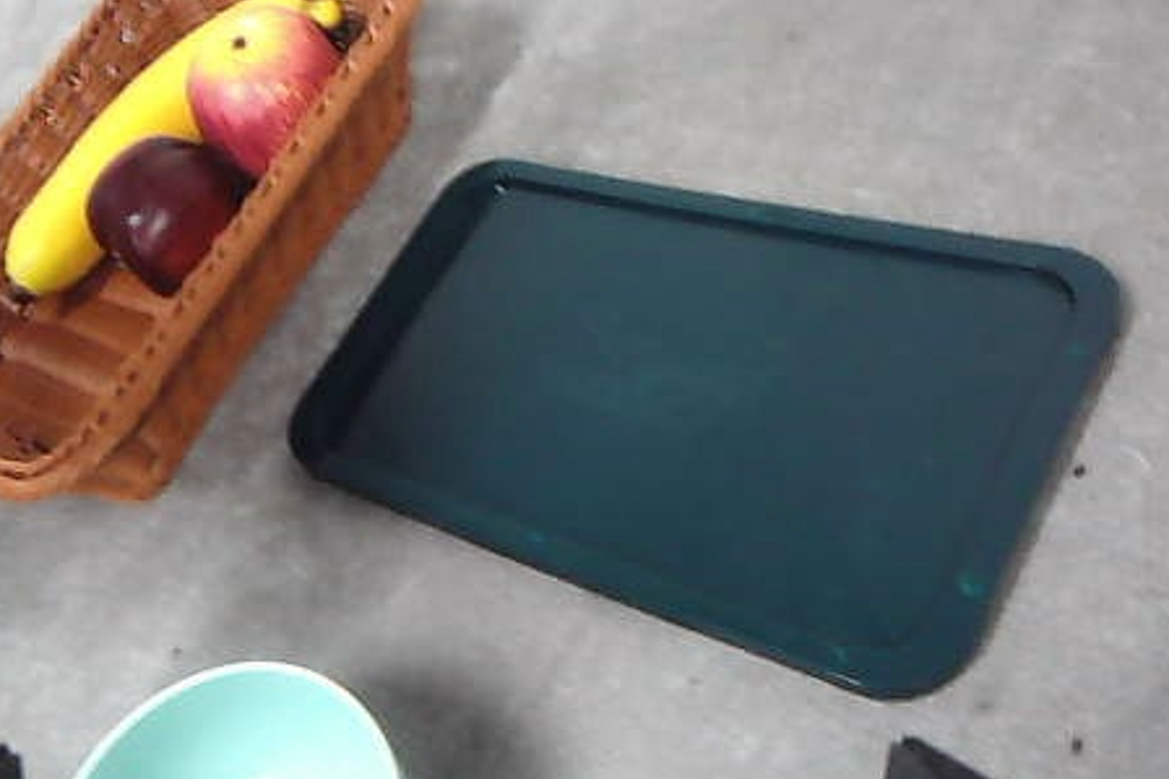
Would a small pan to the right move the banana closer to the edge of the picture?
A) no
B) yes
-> B
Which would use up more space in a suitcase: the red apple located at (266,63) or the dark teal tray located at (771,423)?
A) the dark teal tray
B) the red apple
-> A
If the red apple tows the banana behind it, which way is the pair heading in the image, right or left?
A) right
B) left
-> A
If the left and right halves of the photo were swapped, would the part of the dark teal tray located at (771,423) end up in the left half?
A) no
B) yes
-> B
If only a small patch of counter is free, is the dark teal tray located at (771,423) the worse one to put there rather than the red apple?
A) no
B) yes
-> B
